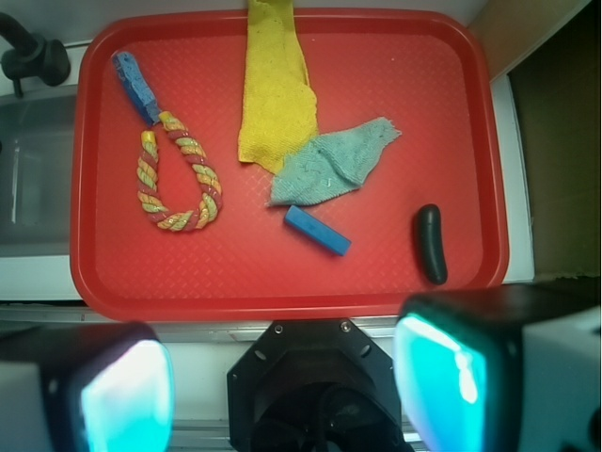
What's the depth to the crumpled light blue cloth near column 334, row 165, in millimetres? Return JSON.
Answer: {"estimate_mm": 287}
depth of the blue block near column 318, row 230
(Unit: millimetres) Return JSON.
Answer: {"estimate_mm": 271}
400 mm — is the blue sponge near column 136, row 85 closer than that to the camera? Return JSON.
Answer: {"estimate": true}
